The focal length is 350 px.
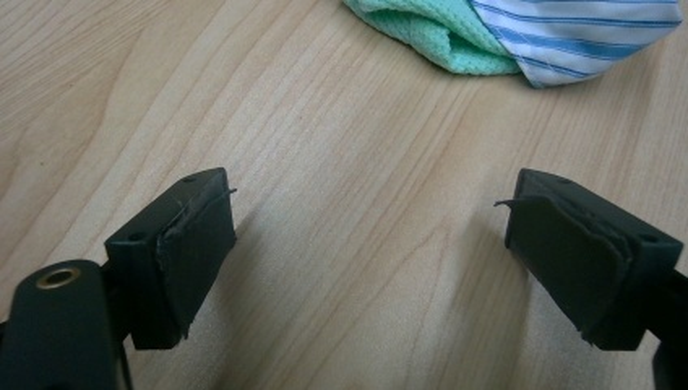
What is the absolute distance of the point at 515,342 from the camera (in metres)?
0.091

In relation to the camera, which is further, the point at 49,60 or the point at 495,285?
the point at 49,60

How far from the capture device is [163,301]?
63mm

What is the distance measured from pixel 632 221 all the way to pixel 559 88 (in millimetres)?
80

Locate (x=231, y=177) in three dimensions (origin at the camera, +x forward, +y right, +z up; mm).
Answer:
(110, -35, 5)

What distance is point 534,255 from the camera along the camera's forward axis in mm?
81

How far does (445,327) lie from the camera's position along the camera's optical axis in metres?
0.092

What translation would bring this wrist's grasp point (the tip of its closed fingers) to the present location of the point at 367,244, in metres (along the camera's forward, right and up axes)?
(-0.010, -0.003, -0.012)

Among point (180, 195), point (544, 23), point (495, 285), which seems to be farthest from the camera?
point (544, 23)

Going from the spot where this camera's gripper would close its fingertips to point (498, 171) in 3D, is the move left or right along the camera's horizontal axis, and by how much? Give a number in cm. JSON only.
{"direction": "right", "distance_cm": 4.0}

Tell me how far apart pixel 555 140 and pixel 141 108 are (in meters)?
0.142

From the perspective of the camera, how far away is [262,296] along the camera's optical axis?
0.095 m

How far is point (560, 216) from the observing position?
7.2 centimetres

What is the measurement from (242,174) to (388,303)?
0.192ft

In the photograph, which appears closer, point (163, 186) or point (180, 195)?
point (180, 195)

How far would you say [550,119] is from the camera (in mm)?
121

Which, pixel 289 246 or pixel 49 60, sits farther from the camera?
pixel 49 60

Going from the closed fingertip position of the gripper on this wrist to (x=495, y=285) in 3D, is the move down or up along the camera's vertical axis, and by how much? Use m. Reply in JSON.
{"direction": "down", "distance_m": 0.023}

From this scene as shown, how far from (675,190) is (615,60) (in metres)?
0.045

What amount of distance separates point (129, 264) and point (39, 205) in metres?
0.072

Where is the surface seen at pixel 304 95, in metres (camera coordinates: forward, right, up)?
(0.124, -0.014, 0.035)

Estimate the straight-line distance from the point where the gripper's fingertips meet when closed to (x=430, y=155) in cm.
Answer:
2.4

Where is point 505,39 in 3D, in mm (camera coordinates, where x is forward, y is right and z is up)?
(120, 55, 53)

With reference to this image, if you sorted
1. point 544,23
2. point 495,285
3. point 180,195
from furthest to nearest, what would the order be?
point 544,23, point 495,285, point 180,195

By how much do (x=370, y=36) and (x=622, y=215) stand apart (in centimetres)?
10.5

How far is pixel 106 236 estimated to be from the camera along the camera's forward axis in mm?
102

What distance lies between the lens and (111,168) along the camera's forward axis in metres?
0.111
